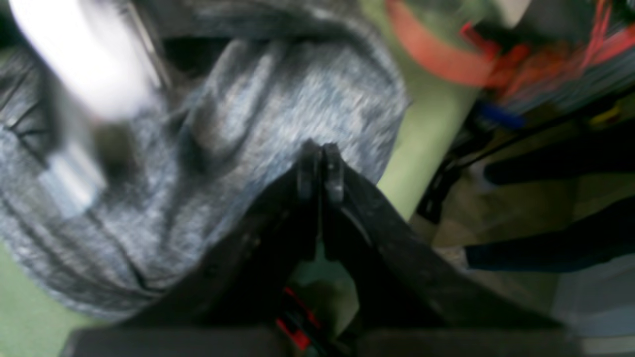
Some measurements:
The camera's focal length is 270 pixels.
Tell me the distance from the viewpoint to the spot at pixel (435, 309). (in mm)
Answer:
~50 mm
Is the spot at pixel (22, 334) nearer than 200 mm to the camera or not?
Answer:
yes
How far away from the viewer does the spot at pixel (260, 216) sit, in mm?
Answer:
~78 mm
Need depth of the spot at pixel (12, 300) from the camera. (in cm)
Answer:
~11.4 cm
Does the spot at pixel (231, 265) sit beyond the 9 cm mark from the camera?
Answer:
no
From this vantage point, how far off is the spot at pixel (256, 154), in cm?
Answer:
~13.5 cm
